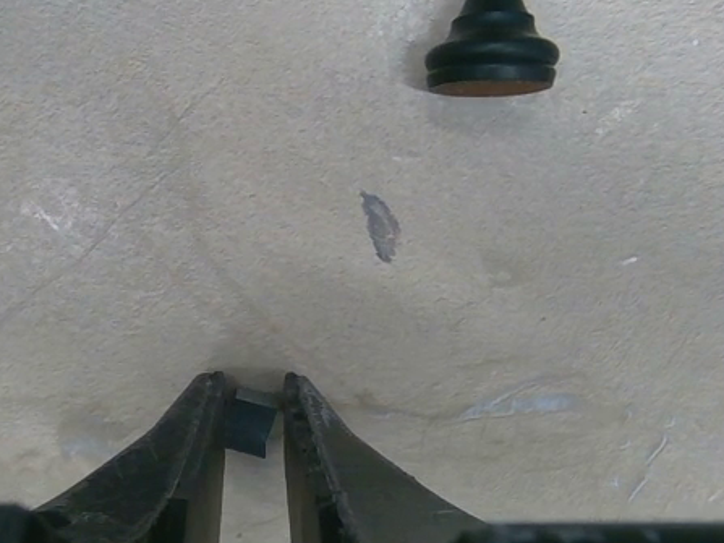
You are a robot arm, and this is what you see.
Question: What's the range from the camera to the spot at pixel <204, 279> (millimeters)?
Answer: 140

Question: I want the one farther from the camera, the spot at pixel <148, 18> or the spot at pixel <635, 281>.
Answer: spot at pixel <635, 281>

Question: Say the depth of the spot at pixel <575, 237>. In millimeters, please.
Answer: 146

Question: At what distance from the camera does the spot at pixel <25, 235> appear (millimeters)?
Answer: 132

Question: How far away from the viewer does the spot at pixel <256, 153> sit (millimeters)?
Answer: 133

Question: what is distance of the spot at pixel <2, 498> to the camera
In millimeters, please.
Answer: 151

Question: What's the as-the-crow-flies distance from the spot at pixel <204, 279> to the spot at pixel <2, 498> (millimeters)?
Answer: 73

